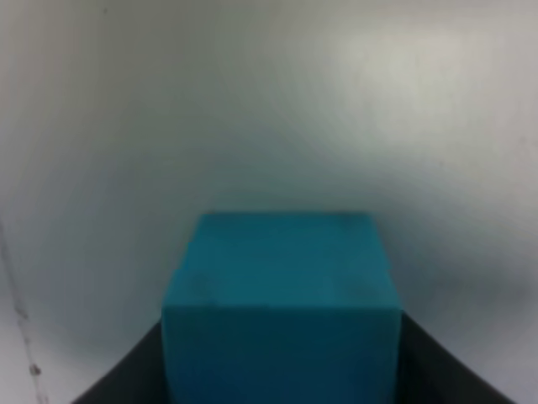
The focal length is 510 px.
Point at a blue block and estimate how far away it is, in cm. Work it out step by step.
Position in the image: (282, 310)
Edges: (163, 308), (400, 308)
Span in pixels = 400 - 163 = 237 px
Real span ≈ 4.1 cm
Distance from the camera = focal length * real span / span in pixels = 510 * 4.1 / 237 = 8.8 cm
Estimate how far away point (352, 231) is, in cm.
11.5
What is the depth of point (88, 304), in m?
0.13
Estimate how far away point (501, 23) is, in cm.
10.7
